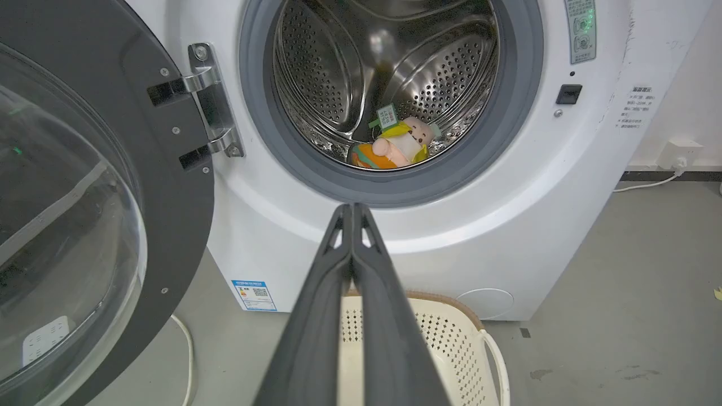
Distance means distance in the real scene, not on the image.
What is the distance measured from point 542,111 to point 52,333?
22.82 inches

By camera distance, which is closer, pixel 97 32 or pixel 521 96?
pixel 97 32

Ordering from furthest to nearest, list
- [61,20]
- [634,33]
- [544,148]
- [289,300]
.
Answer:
1. [289,300]
2. [544,148]
3. [634,33]
4. [61,20]

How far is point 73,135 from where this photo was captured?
0.736 feet

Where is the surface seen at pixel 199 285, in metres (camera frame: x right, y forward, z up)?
(-0.404, 0.701, -0.230)

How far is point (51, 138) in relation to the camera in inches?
8.45

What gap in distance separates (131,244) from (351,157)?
371 millimetres

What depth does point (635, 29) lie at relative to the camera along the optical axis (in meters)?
0.240

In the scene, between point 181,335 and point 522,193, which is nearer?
point 522,193

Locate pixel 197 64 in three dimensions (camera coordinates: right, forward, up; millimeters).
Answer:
(-184, 310, 152)

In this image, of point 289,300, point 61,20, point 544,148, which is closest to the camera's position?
point 61,20

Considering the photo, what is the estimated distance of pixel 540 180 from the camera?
35.9cm

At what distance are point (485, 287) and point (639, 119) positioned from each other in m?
0.332

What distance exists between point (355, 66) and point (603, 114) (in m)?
0.474

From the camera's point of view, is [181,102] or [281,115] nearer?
[181,102]

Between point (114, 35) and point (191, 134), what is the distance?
0.108m

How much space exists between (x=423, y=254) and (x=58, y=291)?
449 millimetres

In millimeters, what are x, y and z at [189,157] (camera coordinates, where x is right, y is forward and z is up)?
(-195, 317, 46)

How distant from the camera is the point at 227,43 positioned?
302mm

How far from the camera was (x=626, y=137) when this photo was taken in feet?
0.991

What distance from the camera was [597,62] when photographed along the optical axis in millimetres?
277

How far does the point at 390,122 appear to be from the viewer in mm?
536

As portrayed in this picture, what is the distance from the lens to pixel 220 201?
41.5cm
